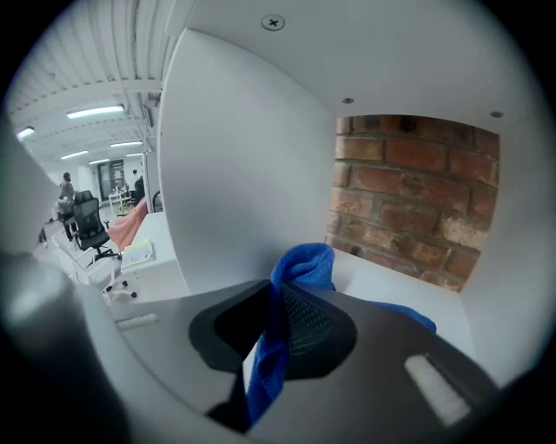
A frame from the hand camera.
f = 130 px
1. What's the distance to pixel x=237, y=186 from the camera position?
About 9.3 centimetres.
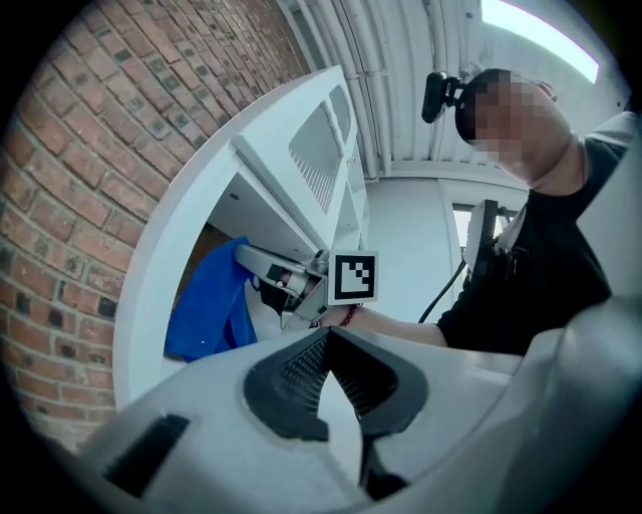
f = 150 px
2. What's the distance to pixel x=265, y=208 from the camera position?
About 21.1 centimetres.
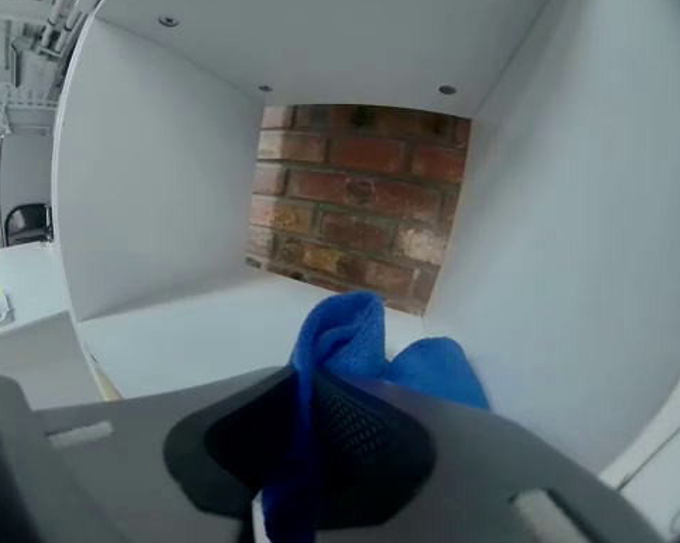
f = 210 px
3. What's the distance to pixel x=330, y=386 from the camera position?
About 8.7 centimetres.
